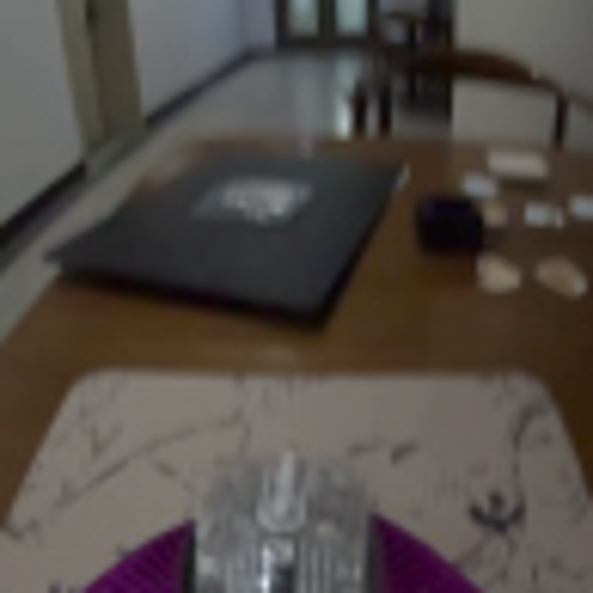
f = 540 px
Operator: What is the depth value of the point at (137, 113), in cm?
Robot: Roughly 349.4 centimeters.
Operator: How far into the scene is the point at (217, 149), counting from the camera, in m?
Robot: The depth is 0.644 meters.
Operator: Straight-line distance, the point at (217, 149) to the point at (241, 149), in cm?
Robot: Around 3.2 centimeters.
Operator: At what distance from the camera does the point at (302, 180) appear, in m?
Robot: It's 0.523 meters away.
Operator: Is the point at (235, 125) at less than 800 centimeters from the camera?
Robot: Yes
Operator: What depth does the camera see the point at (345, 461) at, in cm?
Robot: Maybe 23.5 centimeters.
